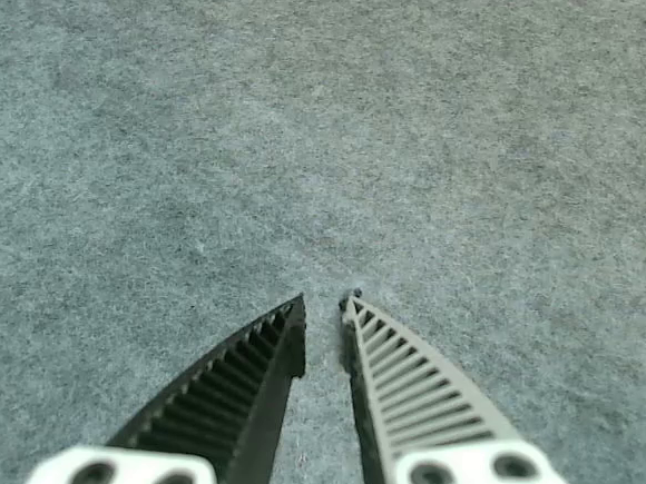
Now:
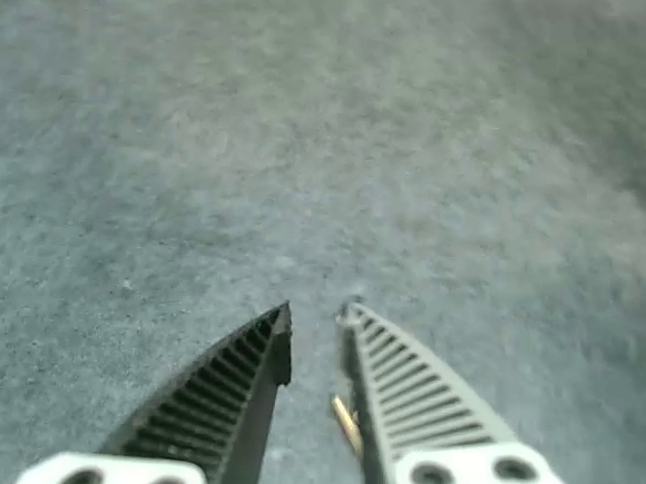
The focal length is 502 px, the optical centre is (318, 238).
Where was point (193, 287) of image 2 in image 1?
[246, 281]
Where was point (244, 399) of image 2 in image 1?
on the gripper
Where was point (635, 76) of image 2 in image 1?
out of view
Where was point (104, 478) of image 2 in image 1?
on the gripper
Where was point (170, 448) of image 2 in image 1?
on the gripper
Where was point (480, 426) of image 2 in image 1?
on the gripper
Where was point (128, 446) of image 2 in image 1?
on the gripper
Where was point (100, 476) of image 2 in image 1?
on the gripper
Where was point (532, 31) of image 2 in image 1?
out of view
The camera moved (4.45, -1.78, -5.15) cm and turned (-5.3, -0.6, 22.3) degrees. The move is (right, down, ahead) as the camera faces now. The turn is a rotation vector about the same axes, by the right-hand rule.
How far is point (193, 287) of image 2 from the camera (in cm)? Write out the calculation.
Match in image 1: (246, 281)
Lens distortion: small
Corrected for the turn = (246, 281) rotated by (5.3, 0.6, -22.3) degrees = (264, 258)
Shift in x = 264 - 193 = 71 px
Pixels from centre = 264 - 318 = -54 px
Depth = (focal length * move right - pixels from centre * move ahead) / shift = (502 * 4.45 - (-54) * (-5.15)) / 71 = (2233.9 - 278.1) / 71 = 1955.8 / 71 = 27.5 cm
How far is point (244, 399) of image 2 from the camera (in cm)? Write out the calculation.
Match in image 1: it moves with the camera, so can't triangulate
Depth ~ 9.7 cm
